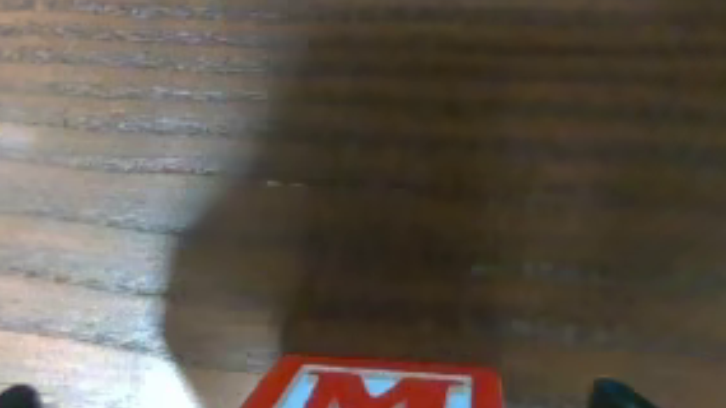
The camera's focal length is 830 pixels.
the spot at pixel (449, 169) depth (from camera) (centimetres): 11.1
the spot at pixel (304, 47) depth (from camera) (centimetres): 11.1
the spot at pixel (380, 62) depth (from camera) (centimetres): 11.0
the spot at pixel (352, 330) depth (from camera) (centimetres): 11.5
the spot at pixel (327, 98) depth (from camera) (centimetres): 11.2
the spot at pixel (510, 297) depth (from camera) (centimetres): 11.2
